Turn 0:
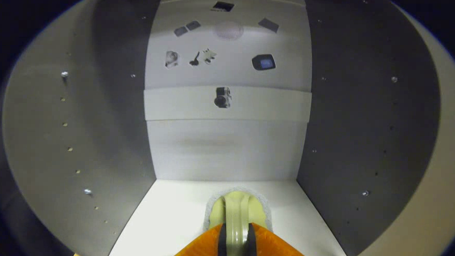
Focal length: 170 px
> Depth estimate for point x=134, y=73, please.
27.4 cm
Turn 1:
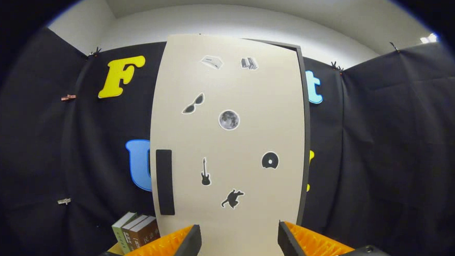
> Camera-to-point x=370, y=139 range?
70.5 cm
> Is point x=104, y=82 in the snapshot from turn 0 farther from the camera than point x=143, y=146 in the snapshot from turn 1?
No
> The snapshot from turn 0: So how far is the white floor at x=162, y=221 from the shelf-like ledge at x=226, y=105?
26.4 cm
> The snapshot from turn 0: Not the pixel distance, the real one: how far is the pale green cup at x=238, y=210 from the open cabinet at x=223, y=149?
20.7 cm
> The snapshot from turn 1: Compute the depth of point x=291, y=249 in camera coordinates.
8.2 cm
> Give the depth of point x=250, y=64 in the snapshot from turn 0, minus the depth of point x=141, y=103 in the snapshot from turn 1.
-44.4 cm
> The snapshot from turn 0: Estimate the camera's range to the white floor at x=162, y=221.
21.5 cm
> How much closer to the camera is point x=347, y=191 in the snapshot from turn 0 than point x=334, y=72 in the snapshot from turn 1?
77.2 cm
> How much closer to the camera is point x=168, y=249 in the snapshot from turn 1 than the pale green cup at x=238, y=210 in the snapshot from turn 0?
6.3 cm
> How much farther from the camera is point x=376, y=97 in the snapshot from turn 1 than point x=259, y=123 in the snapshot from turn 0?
32.7 cm
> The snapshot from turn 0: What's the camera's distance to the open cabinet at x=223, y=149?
34.7 cm
